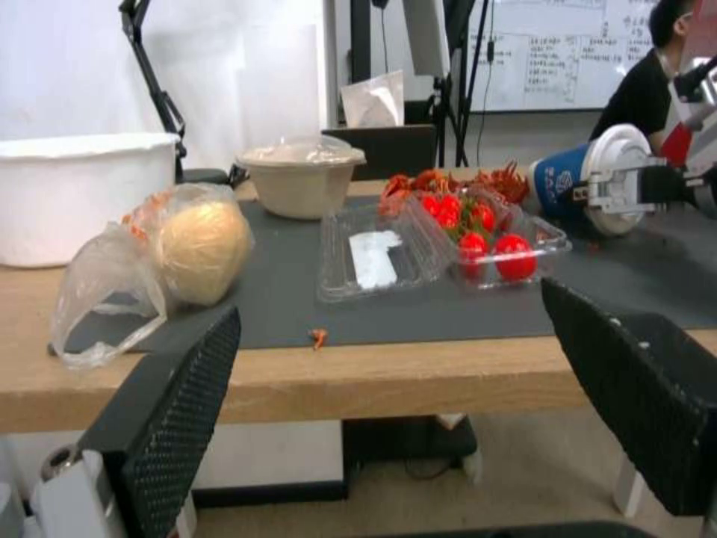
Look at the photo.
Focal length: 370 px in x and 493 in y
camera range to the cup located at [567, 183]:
0.403 m
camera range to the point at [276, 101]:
0.767 m
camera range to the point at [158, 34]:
0.771 m
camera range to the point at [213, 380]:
0.097 m
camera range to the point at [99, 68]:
0.777 m
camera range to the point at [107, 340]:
0.267 m
